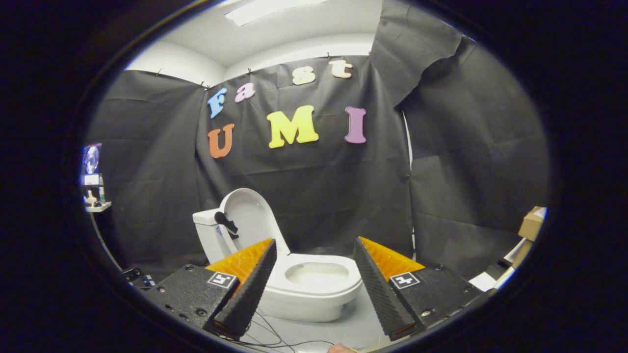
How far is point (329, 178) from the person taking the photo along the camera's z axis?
1.163m

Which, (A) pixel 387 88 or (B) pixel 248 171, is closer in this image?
(A) pixel 387 88

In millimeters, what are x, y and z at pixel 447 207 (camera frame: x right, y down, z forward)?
(692, 174, 622)

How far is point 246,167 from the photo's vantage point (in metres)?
1.236

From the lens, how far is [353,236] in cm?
117.2

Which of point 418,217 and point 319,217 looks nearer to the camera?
point 418,217

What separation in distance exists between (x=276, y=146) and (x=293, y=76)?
2.568 feet

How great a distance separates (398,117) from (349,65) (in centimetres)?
72.7

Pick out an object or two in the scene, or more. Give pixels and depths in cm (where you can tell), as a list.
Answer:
- small white toilet (314, 287)
- white tank (209, 235): 43.1 cm
- dark flush handle (227, 224)
- cardboard box (533, 223)

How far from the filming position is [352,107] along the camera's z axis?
103.5cm

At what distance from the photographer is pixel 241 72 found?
1.230 metres

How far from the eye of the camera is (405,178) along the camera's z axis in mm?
956

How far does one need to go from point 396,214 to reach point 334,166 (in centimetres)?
62.0

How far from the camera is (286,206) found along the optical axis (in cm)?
123.0

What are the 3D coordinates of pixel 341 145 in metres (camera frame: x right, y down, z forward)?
(0.161, -0.274, 1.096)

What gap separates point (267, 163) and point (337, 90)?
0.864m

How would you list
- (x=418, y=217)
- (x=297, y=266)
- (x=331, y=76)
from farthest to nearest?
(x=331, y=76), (x=418, y=217), (x=297, y=266)

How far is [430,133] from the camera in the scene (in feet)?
2.249
